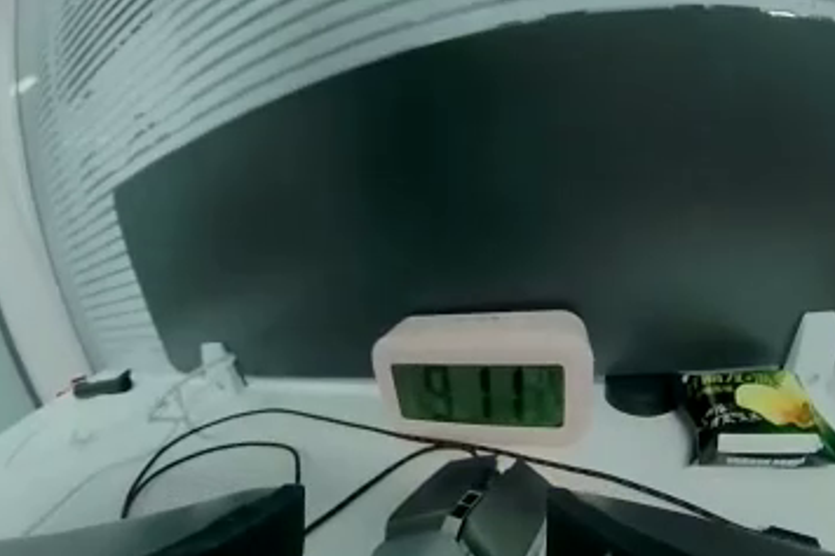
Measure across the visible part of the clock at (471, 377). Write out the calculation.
True span: about 13.3 cm
Endpoints: (376, 377), (592, 377)
Apparent span = 592 - 376 = 216 px
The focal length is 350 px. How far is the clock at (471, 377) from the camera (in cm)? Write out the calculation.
Distance = focal length * true span / apparent span = 350 * 13.3 / 216 = 21.6 cm
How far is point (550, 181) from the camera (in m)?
0.199
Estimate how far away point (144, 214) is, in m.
0.320
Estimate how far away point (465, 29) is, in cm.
23.0
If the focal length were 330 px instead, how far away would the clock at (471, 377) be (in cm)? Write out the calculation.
Distance = focal length * true span / apparent span = 330 * 13.3 / 216 = 20.3 cm
